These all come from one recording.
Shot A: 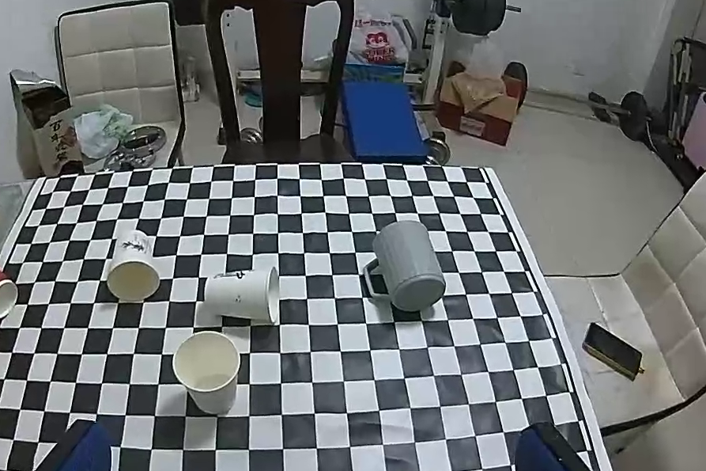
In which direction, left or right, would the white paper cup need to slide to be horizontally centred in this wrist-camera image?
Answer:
right
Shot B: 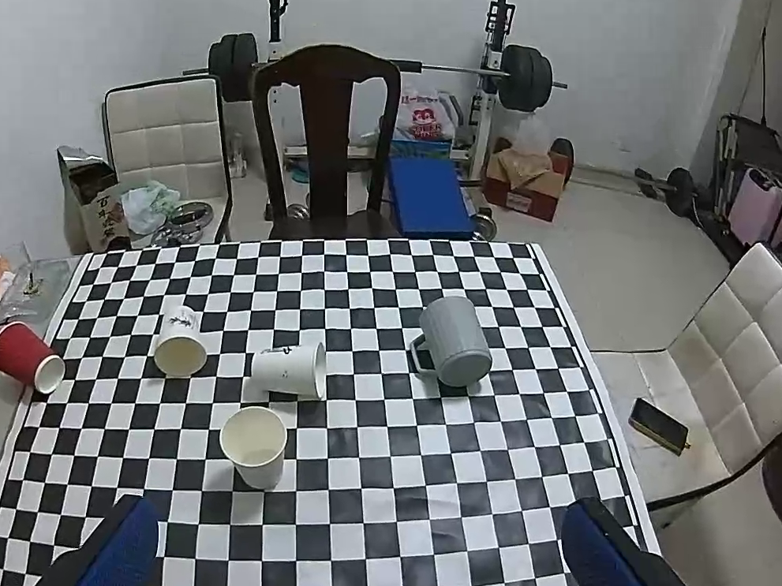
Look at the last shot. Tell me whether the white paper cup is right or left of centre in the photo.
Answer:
left
